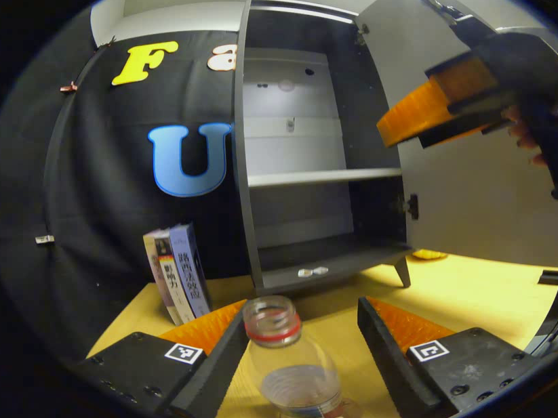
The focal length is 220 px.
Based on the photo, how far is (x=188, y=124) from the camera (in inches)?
28.14

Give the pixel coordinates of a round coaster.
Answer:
[350,414]

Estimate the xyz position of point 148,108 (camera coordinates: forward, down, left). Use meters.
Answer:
(0.658, -0.434, 0.530)

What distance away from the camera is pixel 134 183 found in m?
0.66

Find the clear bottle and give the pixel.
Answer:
(288,366)

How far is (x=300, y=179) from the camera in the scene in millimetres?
358

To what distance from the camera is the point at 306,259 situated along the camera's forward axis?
485 mm

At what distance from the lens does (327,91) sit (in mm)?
666

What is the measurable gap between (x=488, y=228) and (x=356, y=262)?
0.28 meters

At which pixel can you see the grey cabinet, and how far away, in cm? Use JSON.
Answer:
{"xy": [305, 150], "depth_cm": 65.9}

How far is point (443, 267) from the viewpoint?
0.51 metres

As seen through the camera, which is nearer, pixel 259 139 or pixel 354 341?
pixel 354 341

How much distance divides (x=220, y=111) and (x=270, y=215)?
0.51 meters

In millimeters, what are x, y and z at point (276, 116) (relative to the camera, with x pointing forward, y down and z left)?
(643, -340, 13)

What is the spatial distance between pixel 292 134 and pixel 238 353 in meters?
0.66

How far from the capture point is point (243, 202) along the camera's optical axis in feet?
1.12

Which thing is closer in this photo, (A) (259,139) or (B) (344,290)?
(B) (344,290)

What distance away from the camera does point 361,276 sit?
603 millimetres

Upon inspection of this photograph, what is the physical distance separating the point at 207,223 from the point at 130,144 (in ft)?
1.50

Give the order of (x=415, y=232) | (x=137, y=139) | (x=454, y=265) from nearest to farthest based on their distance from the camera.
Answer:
(x=415, y=232), (x=454, y=265), (x=137, y=139)
